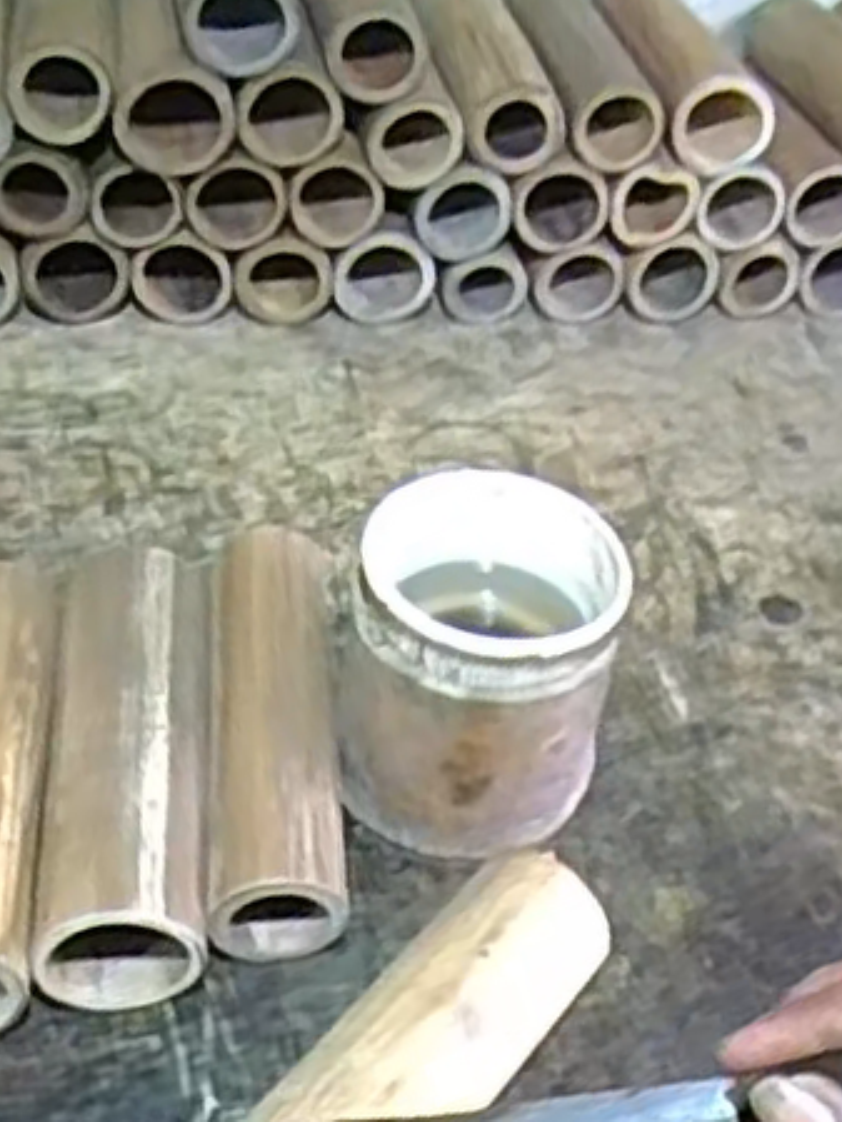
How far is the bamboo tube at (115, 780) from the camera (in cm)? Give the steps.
Edges: (118, 550), (115, 1010)
Actual span ≈ 17.2 cm
Apparent span = √((118 − 115)² + (1010 − 550)²) = 460 px
Focal length ≈ 1500 px
Depth = focal length × actual span / apparent span = 1500 × 17.2 / 460 = 56.1 cm
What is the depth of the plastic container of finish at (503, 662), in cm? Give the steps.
Edges: (473, 466), (473, 861)
Actual span ≈ 15.0 cm
Apparent span = 861 − 466 = 395 px
Depth = focal length × actual span / apparent span = 1500 × 15.0 / 395 = 57.0 cm
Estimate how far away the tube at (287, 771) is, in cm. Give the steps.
Edges: (279, 527), (279, 961)
Actual span ≈ 17.0 cm
Apparent span = 961 − 527 = 434 px
Depth = focal length × actual span / apparent span = 1500 × 17.0 / 434 = 58.8 cm
